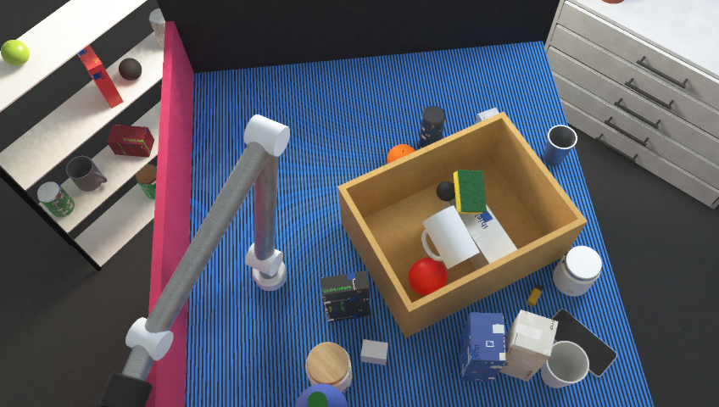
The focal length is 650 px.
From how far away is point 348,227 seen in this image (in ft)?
4.59

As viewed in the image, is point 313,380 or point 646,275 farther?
point 646,275

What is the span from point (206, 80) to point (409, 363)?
0.89 m

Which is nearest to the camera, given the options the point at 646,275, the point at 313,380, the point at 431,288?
the point at 313,380

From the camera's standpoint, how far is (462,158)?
4.783ft

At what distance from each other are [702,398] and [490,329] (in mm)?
1247

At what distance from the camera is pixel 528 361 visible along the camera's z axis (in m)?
1.18

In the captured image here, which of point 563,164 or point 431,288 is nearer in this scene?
point 431,288

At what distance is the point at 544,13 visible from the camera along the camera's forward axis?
1.61 m

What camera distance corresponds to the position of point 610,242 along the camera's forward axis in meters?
2.27

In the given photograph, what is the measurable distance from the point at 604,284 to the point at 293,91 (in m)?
0.87

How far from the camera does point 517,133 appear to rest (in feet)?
4.48

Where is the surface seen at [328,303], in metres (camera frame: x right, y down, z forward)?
(-0.060, 0.196, 1.256)

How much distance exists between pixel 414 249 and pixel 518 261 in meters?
0.25

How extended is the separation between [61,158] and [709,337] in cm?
208.6

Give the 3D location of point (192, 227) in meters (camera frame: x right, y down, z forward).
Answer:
(-0.380, 0.055, 1.470)

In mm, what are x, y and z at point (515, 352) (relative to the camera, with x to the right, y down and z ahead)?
(281, 269, 1166)

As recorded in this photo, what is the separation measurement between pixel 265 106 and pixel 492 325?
80.5cm

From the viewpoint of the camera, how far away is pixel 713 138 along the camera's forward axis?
2.09 m

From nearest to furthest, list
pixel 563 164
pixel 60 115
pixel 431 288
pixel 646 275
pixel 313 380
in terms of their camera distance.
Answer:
pixel 313 380 → pixel 431 288 → pixel 563 164 → pixel 60 115 → pixel 646 275

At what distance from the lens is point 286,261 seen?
4.677 ft

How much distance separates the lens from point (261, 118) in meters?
1.08
